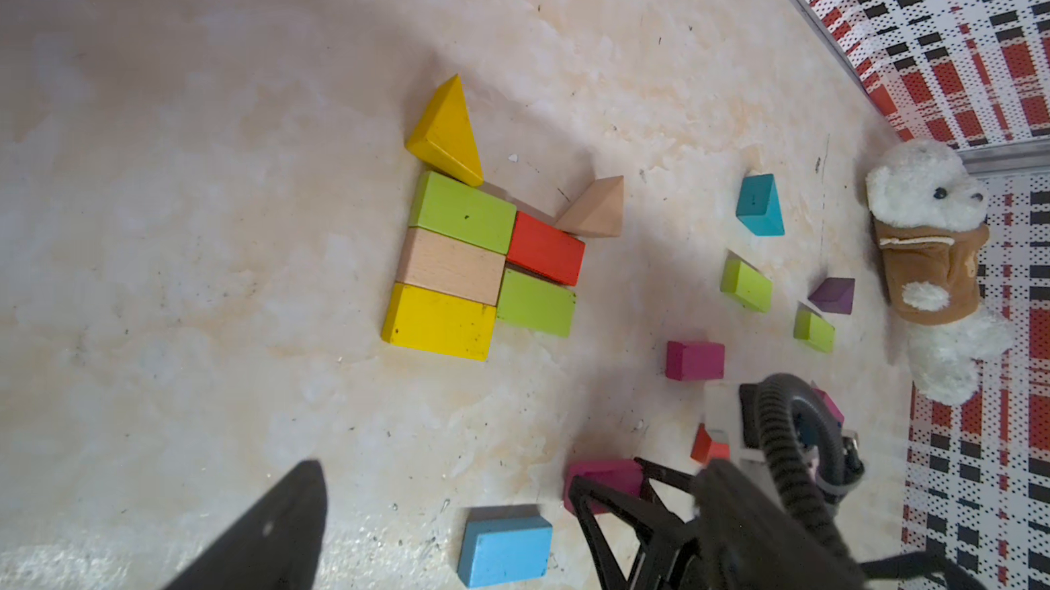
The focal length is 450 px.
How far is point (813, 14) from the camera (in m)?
0.597
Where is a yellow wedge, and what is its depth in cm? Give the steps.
Position in the image: (447, 131)
Edges: (405, 146), (472, 130)
Apparent size = √((472 - 405)² + (146 - 130)²) = 69 px
Physical size ≈ 3.8 cm
Distance from the camera = focal length · physical size / apparent size = 450 · 3.8 / 69 = 24.8 cm
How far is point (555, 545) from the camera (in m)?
0.306
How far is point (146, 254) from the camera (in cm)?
19.1
